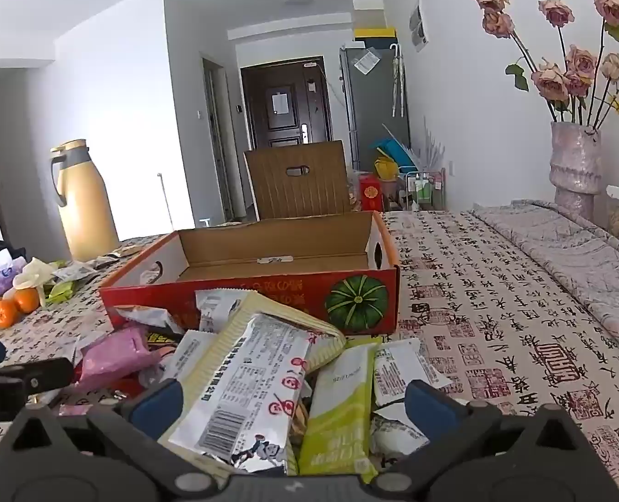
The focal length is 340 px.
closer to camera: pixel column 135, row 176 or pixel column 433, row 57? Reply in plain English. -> The closer one is pixel column 433, row 57.
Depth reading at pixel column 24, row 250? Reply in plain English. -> I'd estimate 1.89 metres.
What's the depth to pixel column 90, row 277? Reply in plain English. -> Maybe 0.60 metres.
